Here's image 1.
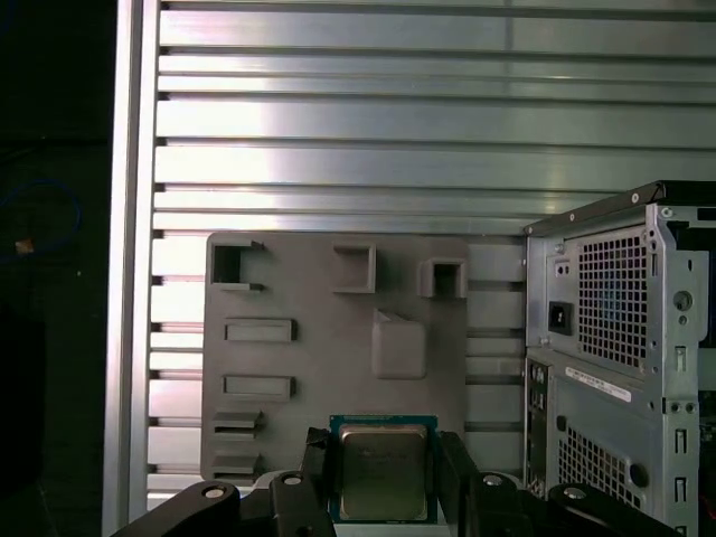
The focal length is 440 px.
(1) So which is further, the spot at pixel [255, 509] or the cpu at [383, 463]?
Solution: cpu at [383, 463]
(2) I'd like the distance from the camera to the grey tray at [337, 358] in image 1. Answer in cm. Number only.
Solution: 36.7
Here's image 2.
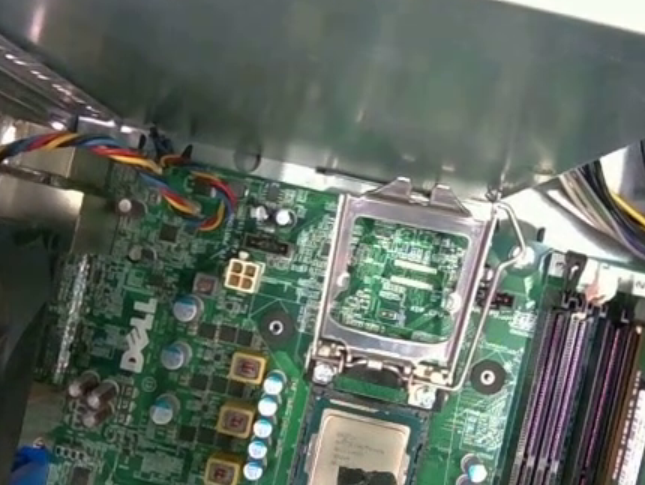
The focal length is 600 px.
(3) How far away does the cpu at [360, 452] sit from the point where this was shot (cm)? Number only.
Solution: 19.8
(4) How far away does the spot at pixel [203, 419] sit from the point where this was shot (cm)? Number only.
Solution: 20.6
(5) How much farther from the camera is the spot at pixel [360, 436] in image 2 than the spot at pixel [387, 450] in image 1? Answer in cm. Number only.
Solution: 5.1
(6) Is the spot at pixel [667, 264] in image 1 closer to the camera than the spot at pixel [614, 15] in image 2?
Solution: no
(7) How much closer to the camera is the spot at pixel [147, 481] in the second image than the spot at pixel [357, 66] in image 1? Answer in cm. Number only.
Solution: 17.5
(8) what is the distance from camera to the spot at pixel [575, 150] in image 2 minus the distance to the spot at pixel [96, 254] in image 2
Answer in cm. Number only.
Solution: -9.3
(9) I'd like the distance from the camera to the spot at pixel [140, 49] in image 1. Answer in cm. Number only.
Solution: 38.2
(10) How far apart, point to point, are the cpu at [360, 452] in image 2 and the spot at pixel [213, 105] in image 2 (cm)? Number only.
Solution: 12.2
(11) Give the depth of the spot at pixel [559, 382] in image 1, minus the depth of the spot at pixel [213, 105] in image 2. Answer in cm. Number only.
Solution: 15.0
